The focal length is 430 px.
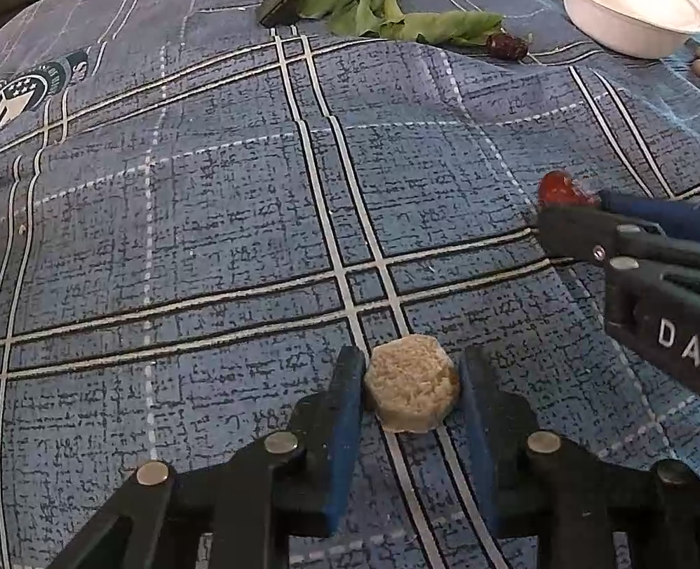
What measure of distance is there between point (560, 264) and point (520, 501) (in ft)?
0.355

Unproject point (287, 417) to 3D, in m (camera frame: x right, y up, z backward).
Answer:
(-0.019, -0.039, -0.123)

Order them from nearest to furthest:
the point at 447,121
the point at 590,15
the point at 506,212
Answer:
the point at 506,212
the point at 447,121
the point at 590,15

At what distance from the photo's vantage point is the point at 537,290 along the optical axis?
0.476ft

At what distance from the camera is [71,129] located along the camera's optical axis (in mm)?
206

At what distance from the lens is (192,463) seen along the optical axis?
0.115 meters

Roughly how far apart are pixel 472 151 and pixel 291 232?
0.090 meters

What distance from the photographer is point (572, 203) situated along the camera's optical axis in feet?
0.493

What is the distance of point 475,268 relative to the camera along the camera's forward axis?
0.151 meters

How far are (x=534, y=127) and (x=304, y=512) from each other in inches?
8.03

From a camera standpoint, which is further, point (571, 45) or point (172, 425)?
point (571, 45)

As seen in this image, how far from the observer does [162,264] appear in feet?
0.509

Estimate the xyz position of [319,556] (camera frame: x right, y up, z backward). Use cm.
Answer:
(-1.1, -7.4, -10.0)

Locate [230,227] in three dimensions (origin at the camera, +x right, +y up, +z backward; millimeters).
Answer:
(-47, 21, -163)

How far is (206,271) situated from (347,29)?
0.664 ft

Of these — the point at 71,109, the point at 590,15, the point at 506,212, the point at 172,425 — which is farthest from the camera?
the point at 590,15

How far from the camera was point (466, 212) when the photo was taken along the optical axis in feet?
0.542

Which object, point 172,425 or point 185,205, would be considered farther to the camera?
point 185,205

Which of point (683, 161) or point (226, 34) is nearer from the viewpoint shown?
point (683, 161)

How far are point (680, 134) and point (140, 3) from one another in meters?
0.477

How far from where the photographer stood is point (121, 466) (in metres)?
0.113

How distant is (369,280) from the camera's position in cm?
14.9

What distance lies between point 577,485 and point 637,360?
88 millimetres
